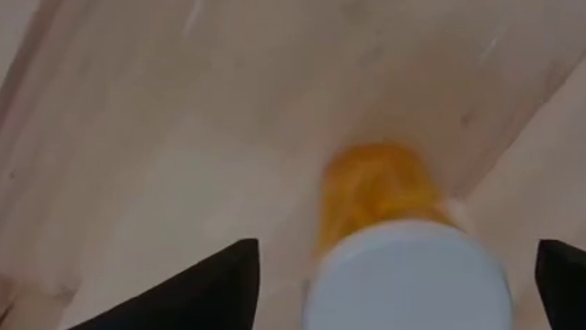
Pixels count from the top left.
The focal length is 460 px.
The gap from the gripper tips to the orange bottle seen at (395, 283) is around 0.7 in.
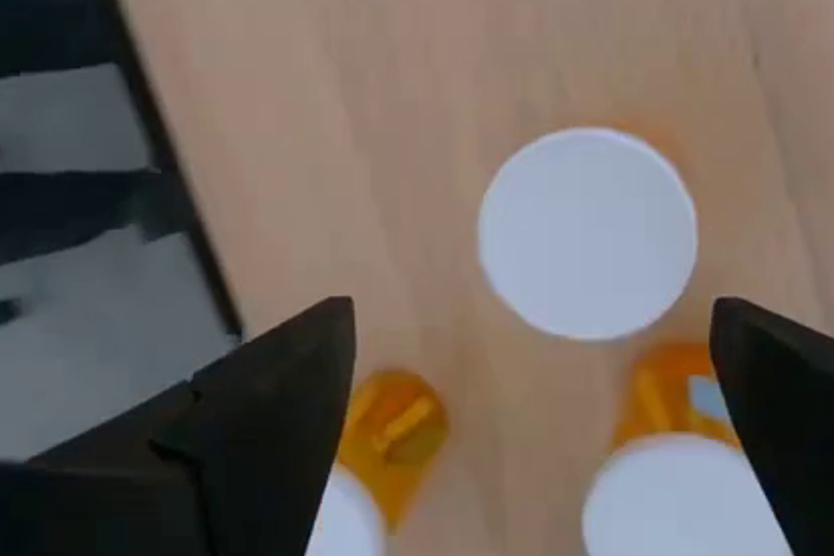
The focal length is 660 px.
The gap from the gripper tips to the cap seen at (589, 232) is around 1.2 in.
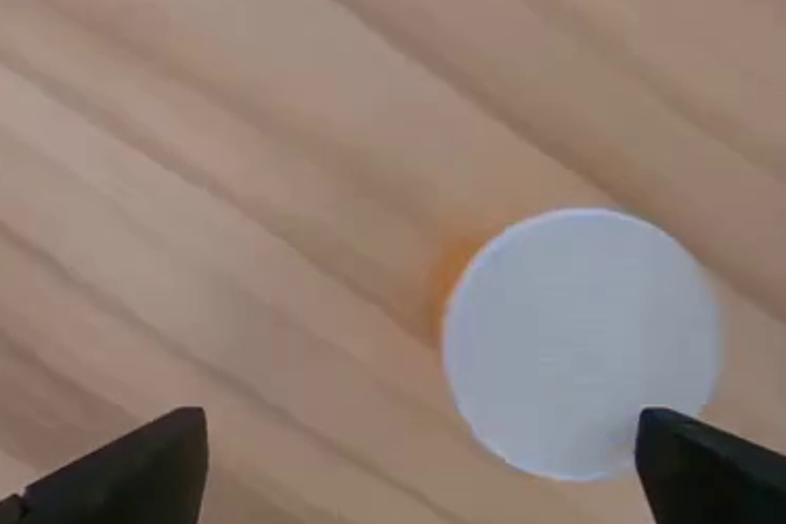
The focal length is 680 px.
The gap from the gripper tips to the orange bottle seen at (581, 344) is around 1.2 in.
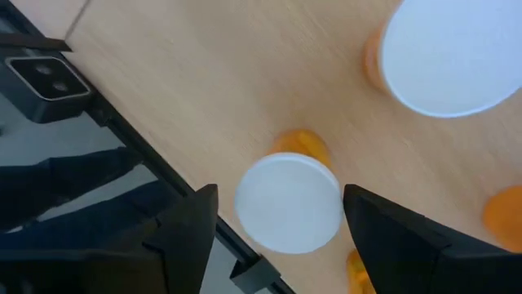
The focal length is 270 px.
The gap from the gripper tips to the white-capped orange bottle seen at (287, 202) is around 0.6 in.
